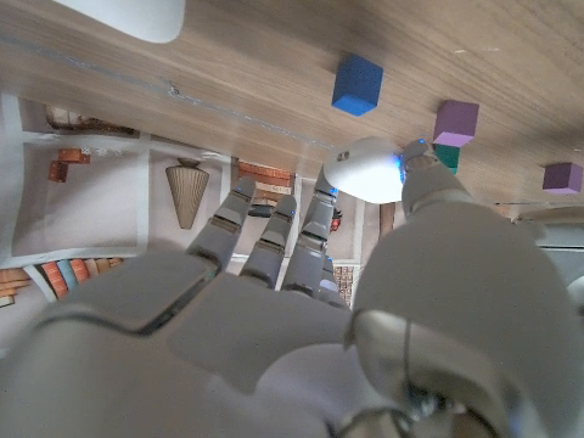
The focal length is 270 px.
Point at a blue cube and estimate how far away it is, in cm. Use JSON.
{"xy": [359, 73], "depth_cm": 18.7}
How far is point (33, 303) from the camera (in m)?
0.481
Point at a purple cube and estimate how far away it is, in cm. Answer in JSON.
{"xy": [456, 116], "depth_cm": 21.8}
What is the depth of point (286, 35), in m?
0.179
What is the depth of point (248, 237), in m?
0.608
